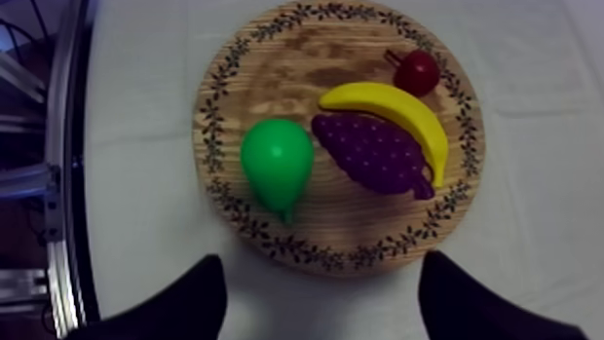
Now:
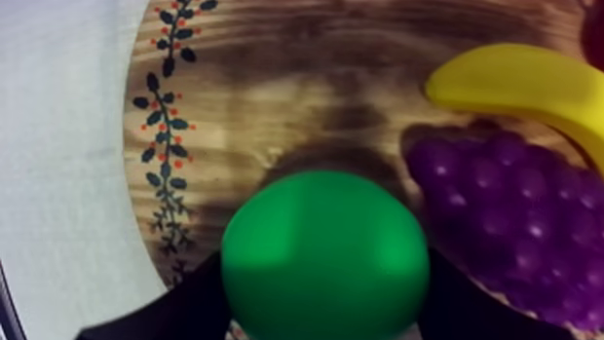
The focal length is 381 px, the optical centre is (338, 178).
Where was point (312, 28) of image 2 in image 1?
[275, 84]
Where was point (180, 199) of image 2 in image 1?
[219, 149]
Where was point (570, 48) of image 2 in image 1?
[387, 85]
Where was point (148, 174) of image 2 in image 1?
[204, 139]
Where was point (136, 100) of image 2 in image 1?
[201, 109]
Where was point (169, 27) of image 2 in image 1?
[216, 81]
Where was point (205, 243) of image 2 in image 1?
[228, 168]
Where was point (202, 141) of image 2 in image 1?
[230, 126]
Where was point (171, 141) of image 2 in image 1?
[216, 125]
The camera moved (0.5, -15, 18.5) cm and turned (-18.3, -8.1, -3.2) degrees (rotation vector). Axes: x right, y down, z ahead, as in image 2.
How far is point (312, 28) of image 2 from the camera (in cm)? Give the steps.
Same point in image 1: (275, 84)
Lens distortion: too large to triangulate
Estimated depth ~ 14.3 cm
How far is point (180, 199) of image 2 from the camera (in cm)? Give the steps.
Same point in image 1: (219, 149)
Lens distortion: too large to triangulate
Estimated depth ~ 14.6 cm
